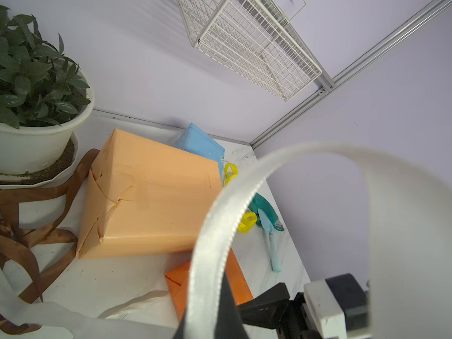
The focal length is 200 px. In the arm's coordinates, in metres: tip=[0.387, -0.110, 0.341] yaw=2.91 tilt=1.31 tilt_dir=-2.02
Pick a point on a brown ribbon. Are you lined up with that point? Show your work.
Brown ribbon: at (13, 240)
Going straight down, the gripper lands at: (67, 331)
Error right in the image: about -0.109 m
Error up in the image: about 0.084 m
Image right, in the arm's axes = (cos(yaw), sin(yaw)) = (cos(2.91), sin(2.91)) = (-0.973, 0.230)
Image up, in the arm's axes = (-sin(yaw), cos(yaw)) = (-0.230, -0.973)
Move = error right * image right + error up * image up = -0.109 * (-0.973, 0.230) + 0.084 * (-0.230, -0.973) = (0.087, -0.107) m
Goal = tip + move = (0.387, -0.110) + (0.087, -0.107) = (0.474, -0.217) m
Distance to move = sqrt(0.087^2 + (-0.107)^2) = 0.138 m
Lined up (within 0.02 m)? 0.138 >= 0.02, so no
